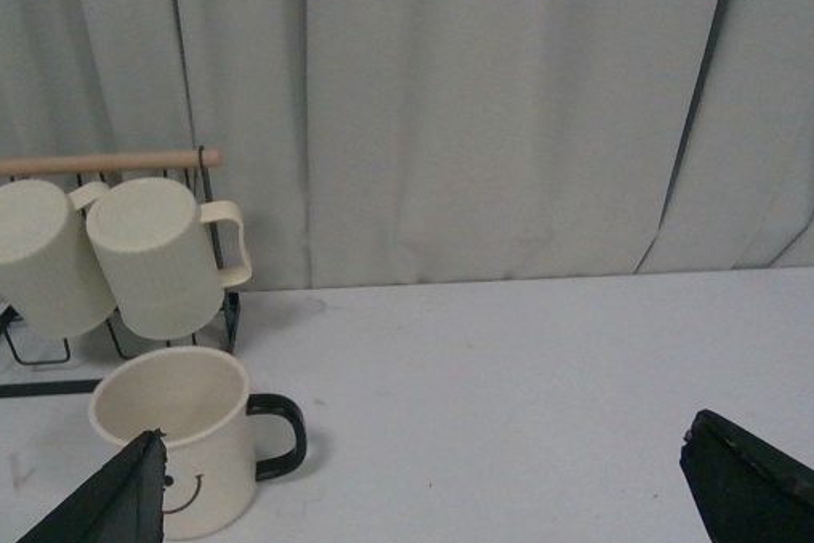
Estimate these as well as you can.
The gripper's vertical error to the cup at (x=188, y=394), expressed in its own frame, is 8 inches down.
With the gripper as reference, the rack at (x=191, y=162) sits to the left.
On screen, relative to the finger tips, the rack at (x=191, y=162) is higher.
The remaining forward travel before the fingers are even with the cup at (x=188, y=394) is 10 inches.
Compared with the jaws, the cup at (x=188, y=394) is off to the left.
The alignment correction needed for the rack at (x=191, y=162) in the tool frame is 5 inches left and 3 inches down.
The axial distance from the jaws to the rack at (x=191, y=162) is 15 inches.
